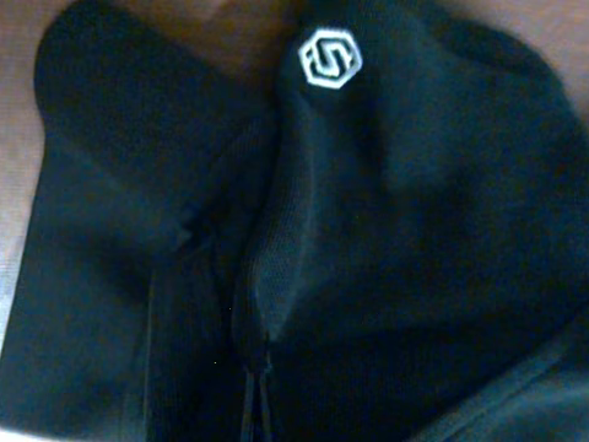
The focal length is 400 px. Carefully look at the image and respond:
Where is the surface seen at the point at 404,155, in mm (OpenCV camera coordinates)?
(44, -26, 164)

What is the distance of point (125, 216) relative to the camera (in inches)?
5.90

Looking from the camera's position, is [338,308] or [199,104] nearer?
[199,104]

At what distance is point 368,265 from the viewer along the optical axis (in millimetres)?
178

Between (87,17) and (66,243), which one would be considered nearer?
(87,17)

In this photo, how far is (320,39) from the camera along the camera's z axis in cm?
13.8

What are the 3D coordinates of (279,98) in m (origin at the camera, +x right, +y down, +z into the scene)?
(-0.006, -0.045, 0.146)

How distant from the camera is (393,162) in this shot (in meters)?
0.165

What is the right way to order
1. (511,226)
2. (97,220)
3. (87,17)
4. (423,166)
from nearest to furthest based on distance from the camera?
(87,17), (97,220), (423,166), (511,226)

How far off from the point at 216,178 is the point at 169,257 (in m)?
0.036

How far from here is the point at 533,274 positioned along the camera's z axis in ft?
0.656

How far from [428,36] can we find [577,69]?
0.244 feet

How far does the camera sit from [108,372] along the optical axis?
172 mm

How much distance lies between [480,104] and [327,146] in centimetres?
6.6

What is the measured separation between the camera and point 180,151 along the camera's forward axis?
143mm

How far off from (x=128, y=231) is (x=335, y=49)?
4.04 inches

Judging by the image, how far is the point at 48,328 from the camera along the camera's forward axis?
16.0cm

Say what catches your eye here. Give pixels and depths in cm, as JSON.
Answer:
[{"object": "white hexagon logo", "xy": [328, 58], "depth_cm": 14.1}, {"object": "black fabric", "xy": [383, 221], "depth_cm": 17.4}]
